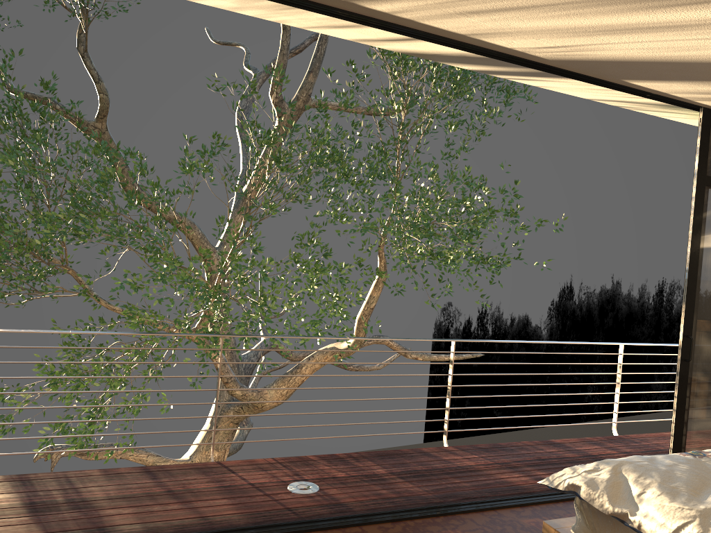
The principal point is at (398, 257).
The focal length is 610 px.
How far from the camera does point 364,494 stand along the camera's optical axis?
342cm

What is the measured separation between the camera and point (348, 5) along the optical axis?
2794mm

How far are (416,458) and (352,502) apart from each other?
0.89m

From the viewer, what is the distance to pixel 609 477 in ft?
8.06

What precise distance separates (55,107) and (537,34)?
29.6 feet

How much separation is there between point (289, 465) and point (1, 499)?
1490mm

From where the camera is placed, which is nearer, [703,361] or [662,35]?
[662,35]

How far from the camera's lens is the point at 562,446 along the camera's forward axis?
15.3ft

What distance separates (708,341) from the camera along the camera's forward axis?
13.4ft

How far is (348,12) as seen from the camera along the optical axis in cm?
290

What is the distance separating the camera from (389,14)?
9.35ft

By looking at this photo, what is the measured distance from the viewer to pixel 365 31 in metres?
3.35

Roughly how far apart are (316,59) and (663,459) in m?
9.77

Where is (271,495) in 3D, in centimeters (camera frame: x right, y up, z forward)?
(-68, -128, 330)

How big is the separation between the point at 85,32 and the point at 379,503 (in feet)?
27.2

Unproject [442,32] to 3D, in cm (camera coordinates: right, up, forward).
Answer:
(22, 111, 303)

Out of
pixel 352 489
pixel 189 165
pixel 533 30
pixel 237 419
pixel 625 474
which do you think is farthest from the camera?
pixel 237 419

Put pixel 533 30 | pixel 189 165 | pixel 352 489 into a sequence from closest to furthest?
pixel 533 30 < pixel 352 489 < pixel 189 165

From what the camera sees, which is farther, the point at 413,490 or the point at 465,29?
the point at 413,490

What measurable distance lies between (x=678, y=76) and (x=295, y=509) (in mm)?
2986

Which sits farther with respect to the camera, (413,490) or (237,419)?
(237,419)

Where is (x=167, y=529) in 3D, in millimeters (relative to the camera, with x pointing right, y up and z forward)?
(-1062, -1251, 2822)

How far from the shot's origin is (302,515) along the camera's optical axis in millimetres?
3088
